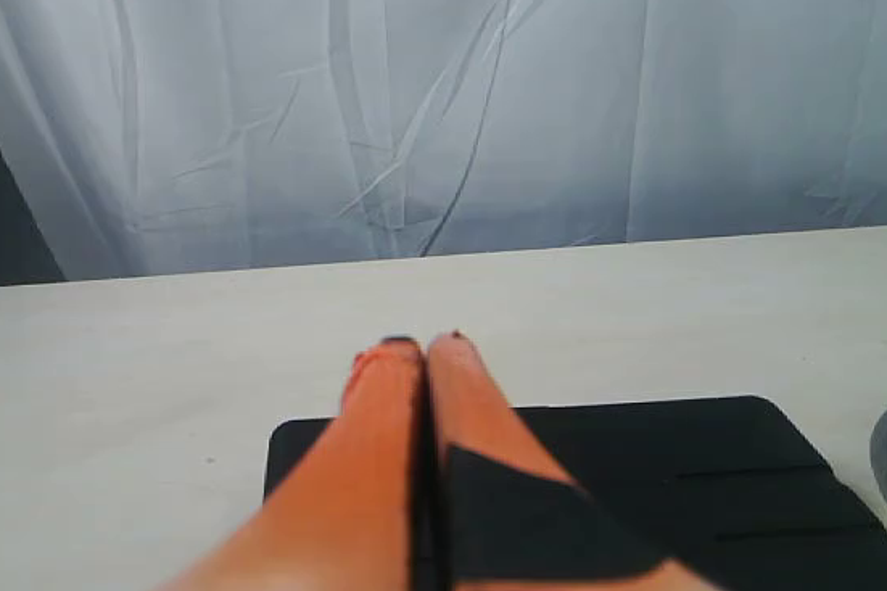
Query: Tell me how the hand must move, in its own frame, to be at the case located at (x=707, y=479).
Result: Right: 14.1 cm, down: 19.8 cm and forward: 21.4 cm.
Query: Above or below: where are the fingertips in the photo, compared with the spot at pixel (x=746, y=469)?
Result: Above.
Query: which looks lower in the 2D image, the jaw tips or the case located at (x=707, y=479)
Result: The case located at (x=707, y=479).
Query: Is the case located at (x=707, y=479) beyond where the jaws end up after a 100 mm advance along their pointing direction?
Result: Yes.
